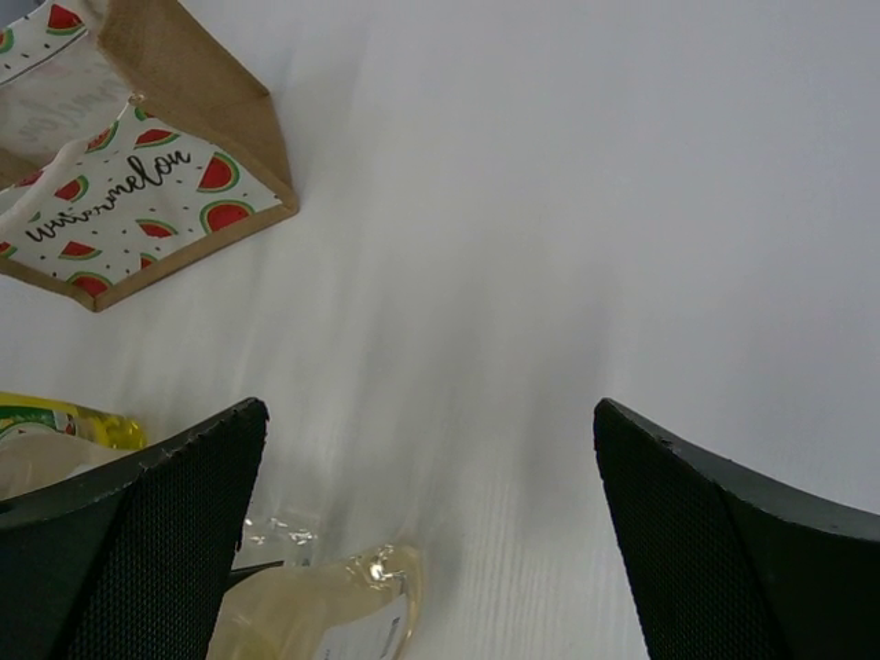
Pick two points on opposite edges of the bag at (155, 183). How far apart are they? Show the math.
Physical size ~ 24.6 cm
Edges: (107, 306), (213, 39)
Apparent size = sqrt((213 - 107)**2 + (306 - 39)**2) = 287 px
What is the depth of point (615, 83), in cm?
37.8
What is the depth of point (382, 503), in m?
0.350
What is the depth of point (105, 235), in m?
0.422
